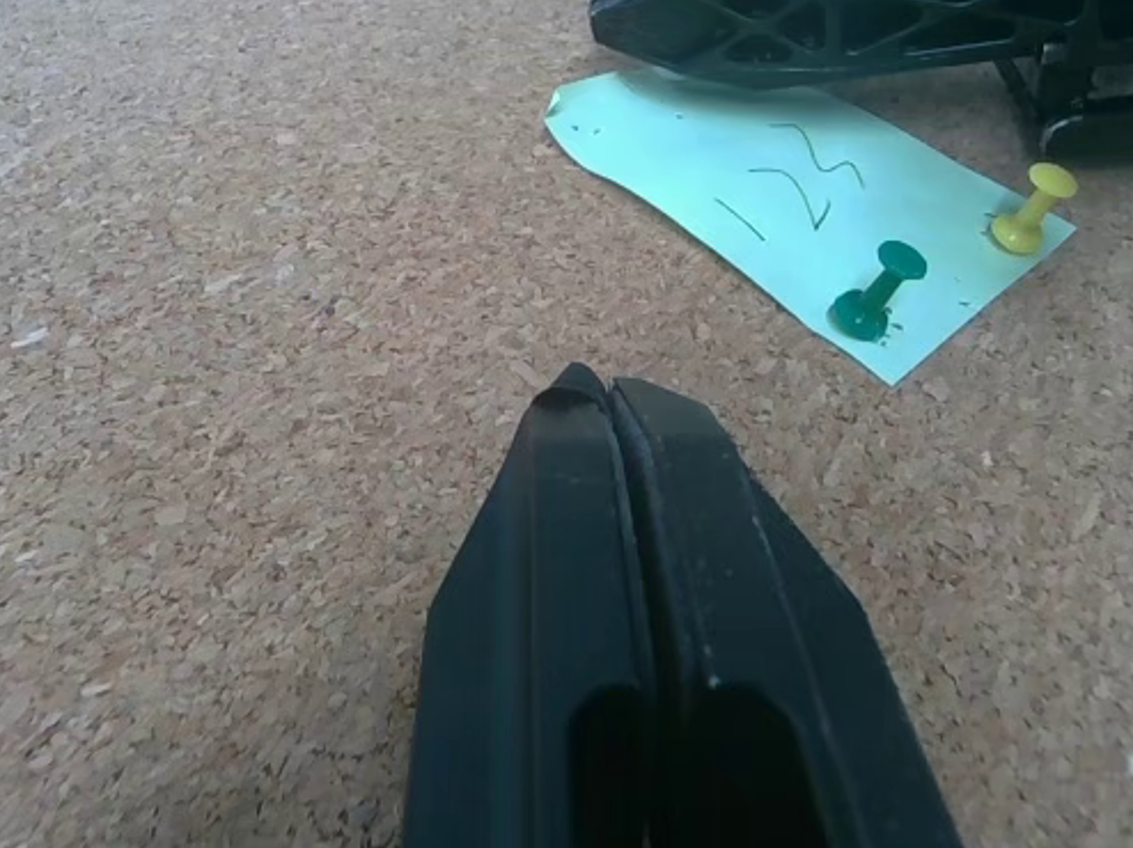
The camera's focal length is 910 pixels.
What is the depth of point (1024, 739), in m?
0.086
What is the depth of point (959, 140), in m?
0.158
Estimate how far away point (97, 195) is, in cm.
13.8
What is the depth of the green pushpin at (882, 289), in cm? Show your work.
Real span: about 1.5 cm
Opposite edges: (846, 333), (915, 250)
Apparent span = sqrt((915 - 846)^2 + (333 - 250)^2) = 108 px
Depth = focal length * real span / apparent span = 910 * 1.5 / 108 = 12.6 cm
